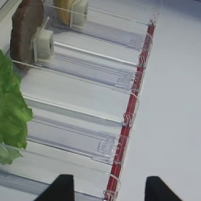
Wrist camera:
the lettuce leaf at 3,111 left-right offset from the fingertips - left 9.9 cm
tip-to-meat patty at 24,32 offset - left 9.9 cm, up 5.3 cm and forward 24.2 cm
the lettuce leaf at 3,111 z-depth - 26.3 cm
